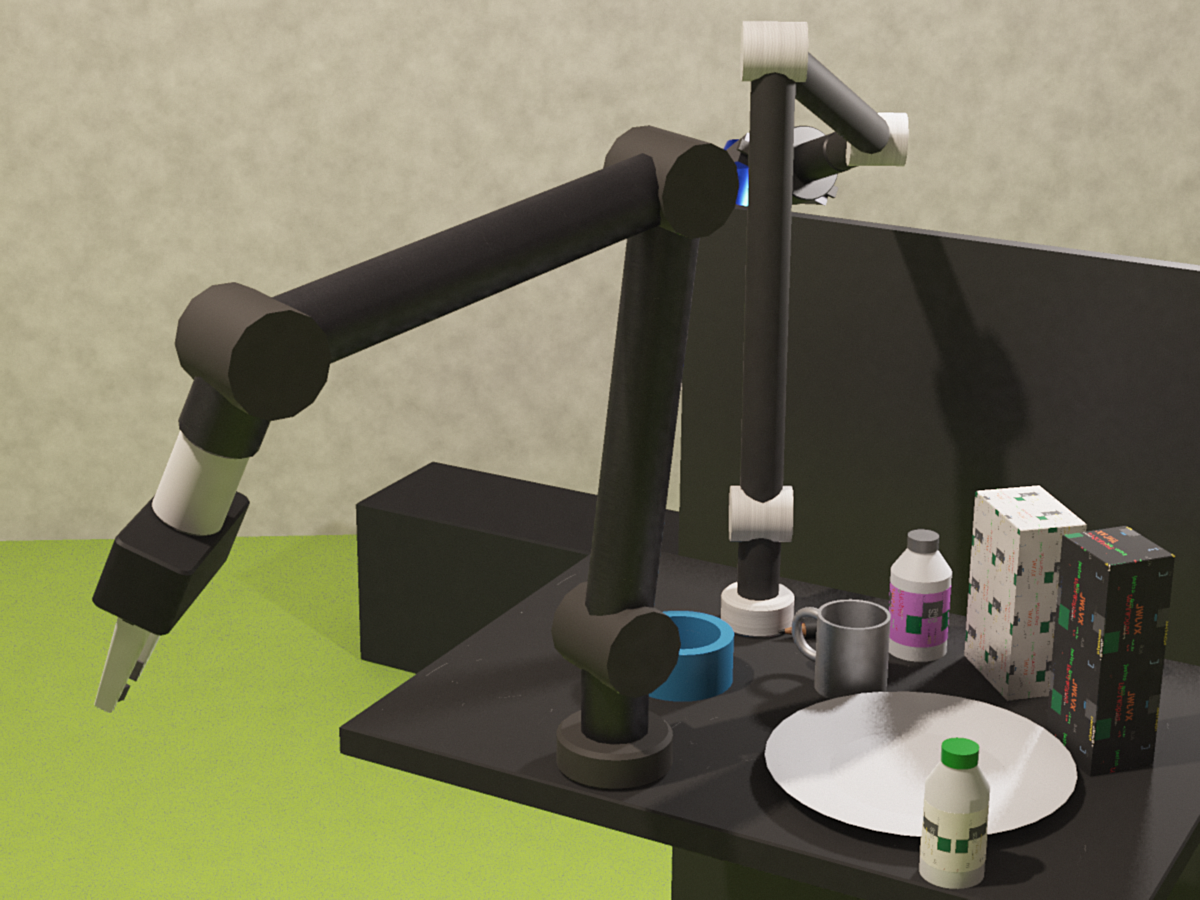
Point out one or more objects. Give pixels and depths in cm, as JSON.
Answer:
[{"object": "bottle", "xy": [955, 817], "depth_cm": 174.5}, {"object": "plate", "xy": [899, 746], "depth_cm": 198.6}]

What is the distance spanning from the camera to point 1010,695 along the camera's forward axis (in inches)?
81.95

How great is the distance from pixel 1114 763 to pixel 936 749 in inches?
6.09

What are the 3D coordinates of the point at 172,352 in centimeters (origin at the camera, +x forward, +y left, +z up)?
(460.8, 88.5, 20.2)

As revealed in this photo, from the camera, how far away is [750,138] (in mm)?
2101

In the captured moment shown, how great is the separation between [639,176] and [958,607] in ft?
2.986

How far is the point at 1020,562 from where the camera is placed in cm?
203.6

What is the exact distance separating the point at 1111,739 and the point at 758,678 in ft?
1.148

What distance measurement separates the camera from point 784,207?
2108mm

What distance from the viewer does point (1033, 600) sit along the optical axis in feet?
6.735

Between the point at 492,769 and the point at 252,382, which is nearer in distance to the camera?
the point at 252,382

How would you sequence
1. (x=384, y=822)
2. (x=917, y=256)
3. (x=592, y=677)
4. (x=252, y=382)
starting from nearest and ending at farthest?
(x=252, y=382)
(x=592, y=677)
(x=917, y=256)
(x=384, y=822)

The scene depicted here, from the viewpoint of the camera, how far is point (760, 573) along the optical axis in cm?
220.0

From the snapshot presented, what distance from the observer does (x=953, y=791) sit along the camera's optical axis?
1.742 m

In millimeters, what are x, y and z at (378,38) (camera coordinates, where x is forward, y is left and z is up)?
(4418, 440, 817)

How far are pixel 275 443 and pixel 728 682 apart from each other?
2721 millimetres

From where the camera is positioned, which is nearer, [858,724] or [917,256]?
[858,724]

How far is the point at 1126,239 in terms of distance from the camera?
15.301 feet
